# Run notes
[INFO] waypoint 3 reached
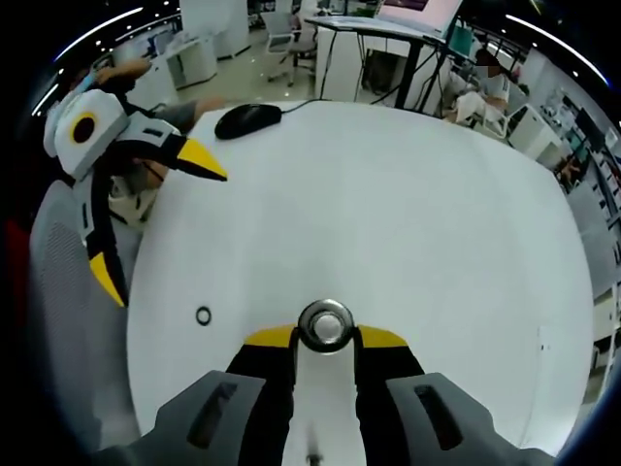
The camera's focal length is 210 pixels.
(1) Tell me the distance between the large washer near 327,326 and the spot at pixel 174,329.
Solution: Approximately 162 millimetres.
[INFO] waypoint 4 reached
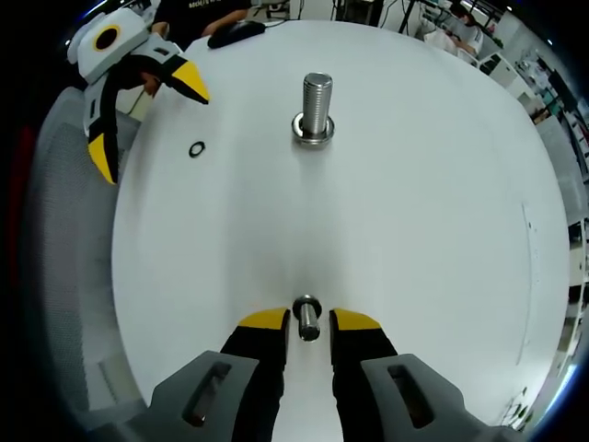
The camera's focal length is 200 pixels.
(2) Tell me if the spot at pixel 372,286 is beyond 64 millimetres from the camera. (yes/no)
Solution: Yes.
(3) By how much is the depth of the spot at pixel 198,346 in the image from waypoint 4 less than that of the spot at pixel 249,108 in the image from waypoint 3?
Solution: 138 millimetres.
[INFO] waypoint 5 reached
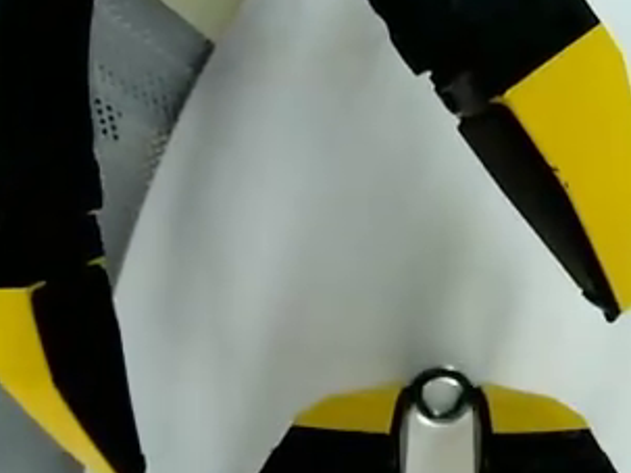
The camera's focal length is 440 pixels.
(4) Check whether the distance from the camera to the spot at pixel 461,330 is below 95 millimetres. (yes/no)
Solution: No.
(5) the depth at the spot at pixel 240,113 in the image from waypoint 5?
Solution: Approximately 154 millimetres.
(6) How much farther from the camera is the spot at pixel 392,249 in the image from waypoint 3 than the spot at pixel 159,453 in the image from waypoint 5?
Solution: 63 millimetres.
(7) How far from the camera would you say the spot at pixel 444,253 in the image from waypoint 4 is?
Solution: Approximately 142 millimetres.
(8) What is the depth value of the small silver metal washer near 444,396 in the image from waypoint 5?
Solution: Approximately 122 millimetres.
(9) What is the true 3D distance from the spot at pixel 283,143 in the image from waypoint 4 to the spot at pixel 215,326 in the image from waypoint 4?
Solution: Approximately 165 millimetres.
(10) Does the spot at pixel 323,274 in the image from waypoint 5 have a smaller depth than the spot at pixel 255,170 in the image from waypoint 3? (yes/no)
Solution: Yes.
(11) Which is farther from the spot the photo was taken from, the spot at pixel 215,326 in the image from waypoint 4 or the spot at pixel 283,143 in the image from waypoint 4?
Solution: The spot at pixel 283,143 in the image from waypoint 4.
